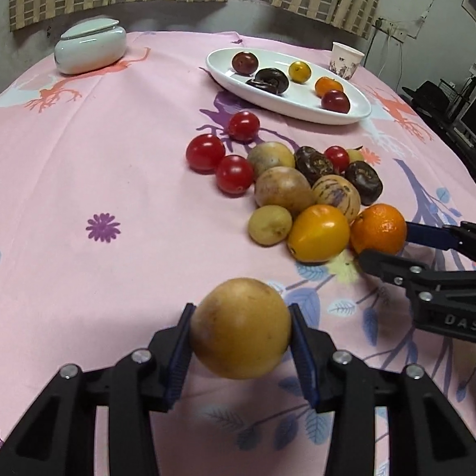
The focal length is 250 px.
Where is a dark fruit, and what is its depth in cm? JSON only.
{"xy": [244, 62], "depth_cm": 30.3}
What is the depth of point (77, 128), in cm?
20.3
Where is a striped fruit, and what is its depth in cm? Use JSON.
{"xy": [333, 190], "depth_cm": 17.1}
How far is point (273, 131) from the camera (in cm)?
25.2
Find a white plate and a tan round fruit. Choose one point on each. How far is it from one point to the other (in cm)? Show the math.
White plate: at (301, 96), depth ≈ 32.1 cm
Tan round fruit: at (242, 323), depth ≈ 8.9 cm
Offset in the image plane ≈ 26.5 cm
Depth offset = 32.1 − 8.9 = 23.2 cm
Straight-line distance = √(offset in the image plane² + depth offset²) = √(26.5² + 23.2²) = 35.2 cm
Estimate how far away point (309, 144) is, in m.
0.25
